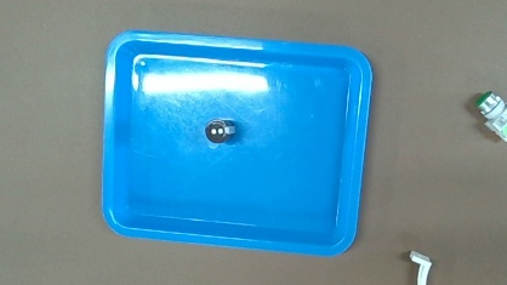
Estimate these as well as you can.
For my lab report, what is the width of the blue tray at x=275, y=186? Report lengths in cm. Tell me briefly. For the blue tray at x=275, y=186, the width is 33.0 centimeters.
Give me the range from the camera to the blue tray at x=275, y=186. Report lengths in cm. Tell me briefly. In camera coordinates, the blue tray at x=275, y=186 has a depth of 62.8 centimeters.
